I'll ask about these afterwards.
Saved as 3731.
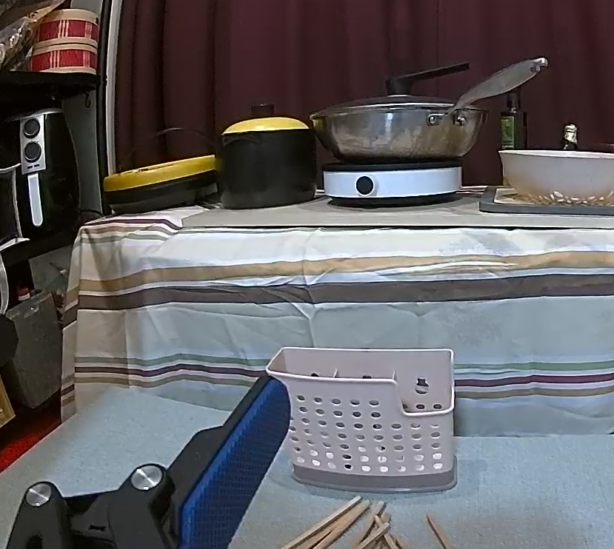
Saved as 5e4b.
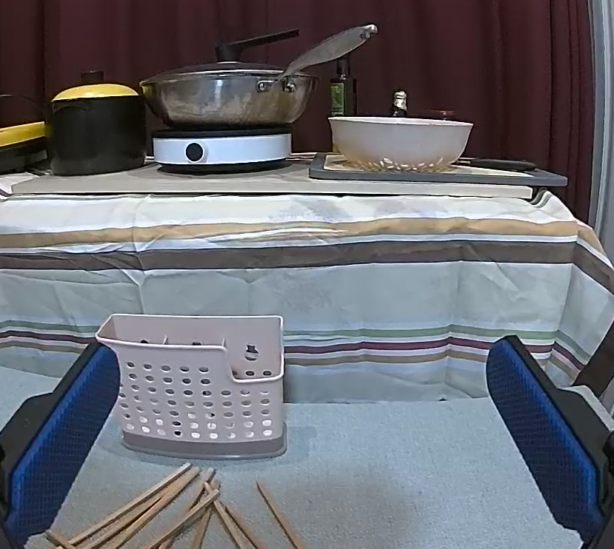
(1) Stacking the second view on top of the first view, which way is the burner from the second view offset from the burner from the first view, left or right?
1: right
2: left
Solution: 2
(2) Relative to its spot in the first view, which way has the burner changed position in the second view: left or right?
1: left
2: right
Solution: 1
